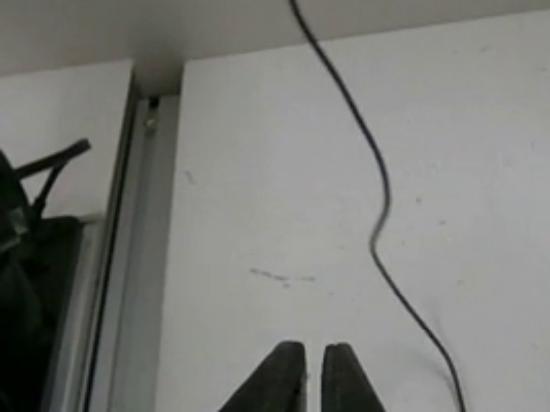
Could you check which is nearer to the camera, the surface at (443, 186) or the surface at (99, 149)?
surface at (443, 186)
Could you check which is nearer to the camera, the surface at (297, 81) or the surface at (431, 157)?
surface at (431, 157)
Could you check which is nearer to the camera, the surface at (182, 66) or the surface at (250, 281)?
surface at (250, 281)
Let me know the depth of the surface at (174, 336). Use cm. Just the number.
45.8
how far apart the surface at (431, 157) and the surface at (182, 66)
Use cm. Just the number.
24.5
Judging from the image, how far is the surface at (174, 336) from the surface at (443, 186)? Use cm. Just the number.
19.5
